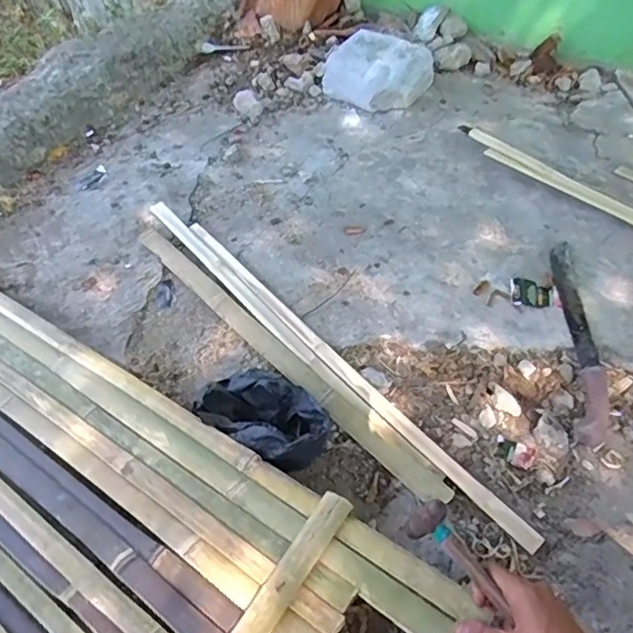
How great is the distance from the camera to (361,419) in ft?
2.76

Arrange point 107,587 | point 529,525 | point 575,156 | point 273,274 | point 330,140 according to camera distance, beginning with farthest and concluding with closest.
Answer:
point 330,140, point 575,156, point 273,274, point 529,525, point 107,587

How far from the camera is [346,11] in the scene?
1803 mm

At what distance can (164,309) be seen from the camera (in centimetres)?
105.3

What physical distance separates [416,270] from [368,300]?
120 millimetres

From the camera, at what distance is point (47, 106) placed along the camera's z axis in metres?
1.42

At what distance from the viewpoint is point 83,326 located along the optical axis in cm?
102.6

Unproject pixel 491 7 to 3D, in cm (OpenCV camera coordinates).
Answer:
(50.4, -88.9, 163.8)

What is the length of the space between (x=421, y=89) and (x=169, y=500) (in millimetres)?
1276

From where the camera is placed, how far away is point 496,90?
1557mm

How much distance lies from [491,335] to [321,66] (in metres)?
1.01

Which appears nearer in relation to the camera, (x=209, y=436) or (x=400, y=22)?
(x=209, y=436)

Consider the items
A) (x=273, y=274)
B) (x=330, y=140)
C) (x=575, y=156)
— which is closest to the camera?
(x=273, y=274)

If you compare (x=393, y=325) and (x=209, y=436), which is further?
(x=393, y=325)

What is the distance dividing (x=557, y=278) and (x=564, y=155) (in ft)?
1.42

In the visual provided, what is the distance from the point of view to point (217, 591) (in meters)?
0.62

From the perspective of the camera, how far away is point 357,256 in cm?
111.3

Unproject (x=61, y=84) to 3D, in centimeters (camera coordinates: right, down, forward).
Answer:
(-65.8, -59.8, 146.8)

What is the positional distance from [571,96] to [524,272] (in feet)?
2.41

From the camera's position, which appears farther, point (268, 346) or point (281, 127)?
point (281, 127)

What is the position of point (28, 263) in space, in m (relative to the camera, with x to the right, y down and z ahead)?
(-0.579, -0.107, 1.145)

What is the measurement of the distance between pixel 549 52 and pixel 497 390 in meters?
1.17

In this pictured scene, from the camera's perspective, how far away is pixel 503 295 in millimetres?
1004
